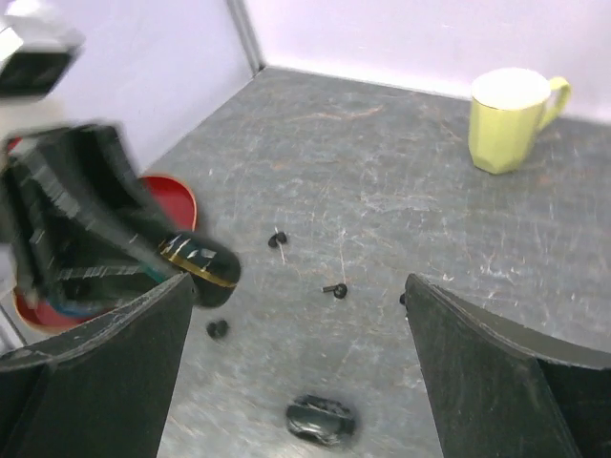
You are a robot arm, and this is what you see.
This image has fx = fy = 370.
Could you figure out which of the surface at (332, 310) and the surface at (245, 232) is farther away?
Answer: The farther one is the surface at (245, 232).
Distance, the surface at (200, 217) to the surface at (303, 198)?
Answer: 16.8 centimetres or so.
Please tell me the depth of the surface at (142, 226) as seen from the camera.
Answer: Roughly 24.0 centimetres from the viewpoint.
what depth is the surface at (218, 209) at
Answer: Maybe 59.8 centimetres.
